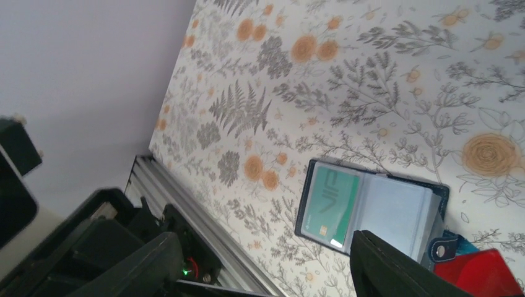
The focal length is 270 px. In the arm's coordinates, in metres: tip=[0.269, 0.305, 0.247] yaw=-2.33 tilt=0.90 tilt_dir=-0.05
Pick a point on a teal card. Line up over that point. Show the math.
Teal card: at (334, 187)
Spot straight below the gripper: (414, 217)
Gap right in the picture ≈ -0.084 m
Gap up in the picture ≈ 0.033 m
Picture right, in the arm's axes = (cos(yaw), sin(yaw)) = (cos(-2.33), sin(-2.33)) = (-0.688, -0.725)
Picture up, in the arm's axes = (-sin(yaw), cos(yaw)) = (0.725, -0.688)
Move = gap right · picture right + gap up · picture up = -0.084 · (-0.688, -0.725) + 0.033 · (0.725, -0.688) = (0.082, 0.038) m
Goal = tip + move = (0.269, 0.305) + (0.082, 0.038) = (0.351, 0.343) m
Length of the move = √(0.082² + 0.038²) = 0.090 m
Lined up before the move (within 0.02 m)? 0.090 ≥ 0.02, so no
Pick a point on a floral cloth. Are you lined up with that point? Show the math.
Floral cloth: at (376, 83)
Spot straight below the gripper: (414, 217)
Gap right in the picture ≈ -0.027 m
Gap up in the picture ≈ 0.152 m
Picture right, in the arm's axes = (cos(yaw), sin(yaw)) = (cos(-2.33), sin(-2.33)) = (-0.688, -0.725)
Picture up, in the arm's axes = (-sin(yaw), cos(yaw)) = (0.725, -0.688)
Move = gap right · picture right + gap up · picture up = -0.027 · (-0.688, -0.725) + 0.152 · (0.725, -0.688) = (0.129, -0.085) m
Goal = tip + move = (0.269, 0.305) + (0.129, -0.085) = (0.398, 0.220) m
Length of the move = √(0.129² + (-0.085)²) = 0.154 m
Lined up (within 0.02 m)? 0.154 ≥ 0.02, so no
